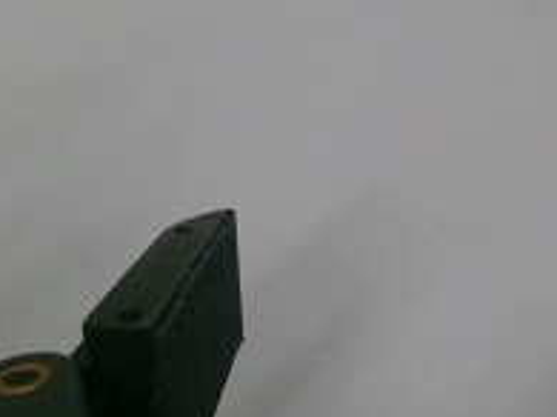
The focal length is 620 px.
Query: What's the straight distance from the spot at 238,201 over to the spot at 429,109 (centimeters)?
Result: Roughly 7.1 centimeters.
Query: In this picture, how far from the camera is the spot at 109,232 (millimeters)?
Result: Depth: 162 millimeters.
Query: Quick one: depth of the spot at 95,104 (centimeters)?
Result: Around 18.0 centimeters.
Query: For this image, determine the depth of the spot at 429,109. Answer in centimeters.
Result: 19.6 centimeters or so.
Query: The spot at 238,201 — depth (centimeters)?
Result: Depth: 17.1 centimeters.
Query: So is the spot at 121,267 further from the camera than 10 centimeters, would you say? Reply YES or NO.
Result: YES
